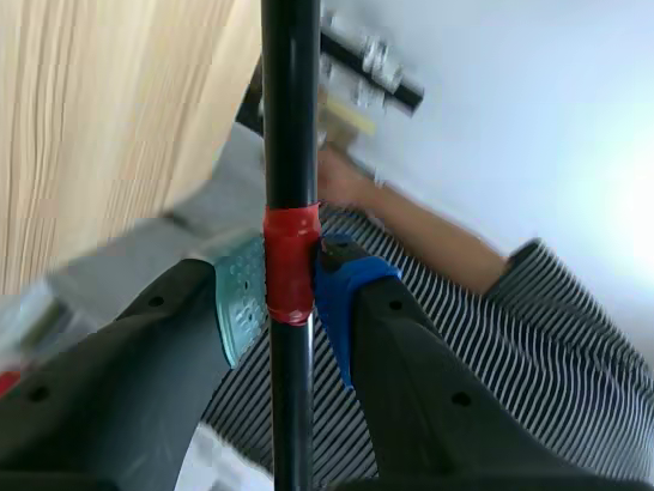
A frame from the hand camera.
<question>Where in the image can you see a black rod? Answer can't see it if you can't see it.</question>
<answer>290,92</answer>
